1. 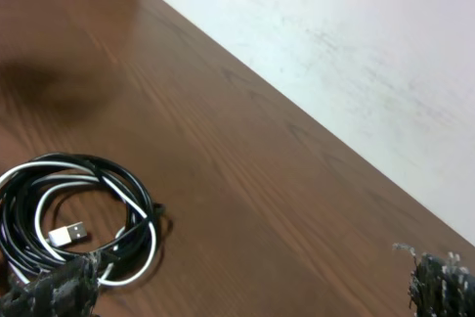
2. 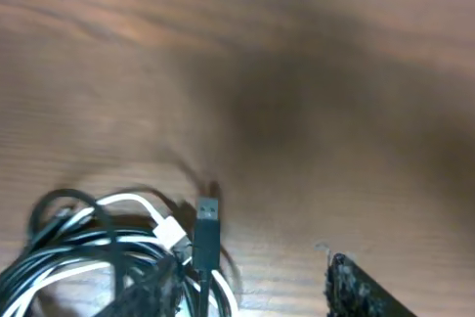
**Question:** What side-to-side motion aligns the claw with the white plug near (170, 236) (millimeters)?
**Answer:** left: 45

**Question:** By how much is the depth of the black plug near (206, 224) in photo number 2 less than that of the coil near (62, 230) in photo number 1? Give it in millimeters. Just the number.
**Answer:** 79

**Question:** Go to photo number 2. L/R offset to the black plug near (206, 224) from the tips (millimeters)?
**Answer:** left: 24

